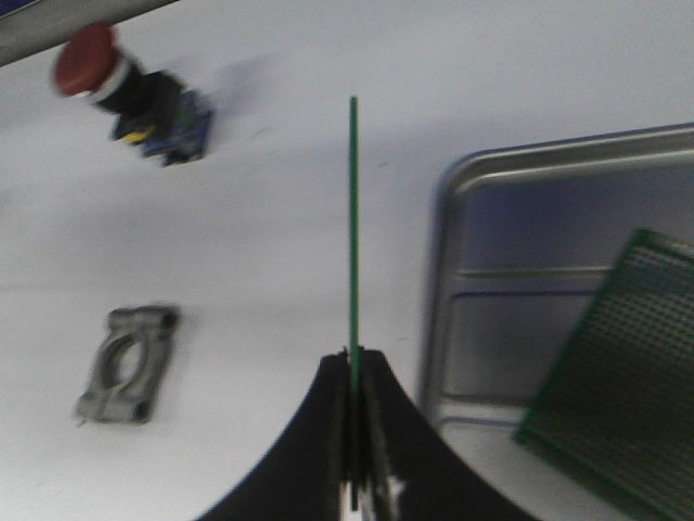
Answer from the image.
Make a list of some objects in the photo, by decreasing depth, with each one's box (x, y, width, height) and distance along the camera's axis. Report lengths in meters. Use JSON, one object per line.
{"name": "gray metal bracket", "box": [77, 306, 103, 117], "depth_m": 0.253}
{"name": "red emergency stop button", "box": [54, 23, 65, 73], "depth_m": 0.247}
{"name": "gray metal tray", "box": [421, 125, 273, 396], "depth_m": 0.200}
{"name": "green perforated board", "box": [515, 230, 179, 291], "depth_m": 0.167}

